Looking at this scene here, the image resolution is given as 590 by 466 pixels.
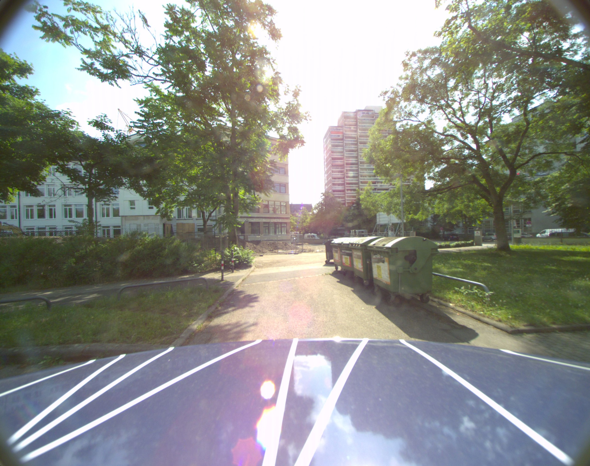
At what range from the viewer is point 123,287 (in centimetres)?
749

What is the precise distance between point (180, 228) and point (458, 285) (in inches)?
1769

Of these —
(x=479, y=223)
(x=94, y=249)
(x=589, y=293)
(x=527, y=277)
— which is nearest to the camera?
(x=589, y=293)

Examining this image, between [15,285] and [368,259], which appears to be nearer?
[368,259]

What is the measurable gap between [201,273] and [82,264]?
395 cm

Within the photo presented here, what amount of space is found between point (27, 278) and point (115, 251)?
8.08ft

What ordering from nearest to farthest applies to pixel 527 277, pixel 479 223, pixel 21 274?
pixel 527 277 → pixel 21 274 → pixel 479 223

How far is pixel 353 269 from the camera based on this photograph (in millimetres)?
6512

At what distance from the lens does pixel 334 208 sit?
5040cm

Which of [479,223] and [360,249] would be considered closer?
[360,249]

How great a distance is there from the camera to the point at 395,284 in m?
4.03

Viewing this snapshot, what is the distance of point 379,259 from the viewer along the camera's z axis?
15.1ft

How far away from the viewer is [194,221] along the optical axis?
40.5 m

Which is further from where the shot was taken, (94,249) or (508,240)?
(508,240)

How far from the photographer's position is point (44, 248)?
319 inches

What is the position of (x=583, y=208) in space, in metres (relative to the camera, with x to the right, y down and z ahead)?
(15.09, -1.43, 10.87)

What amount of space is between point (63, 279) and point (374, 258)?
10.1m

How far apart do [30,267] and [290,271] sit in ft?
31.2

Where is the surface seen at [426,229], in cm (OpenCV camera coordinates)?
(3297, -136, 5226)

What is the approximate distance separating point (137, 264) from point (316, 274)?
7.62m

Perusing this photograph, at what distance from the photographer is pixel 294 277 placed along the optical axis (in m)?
9.10

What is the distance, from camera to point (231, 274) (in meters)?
9.15

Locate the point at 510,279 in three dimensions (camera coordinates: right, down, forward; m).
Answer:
(6.62, 1.36, 6.39)
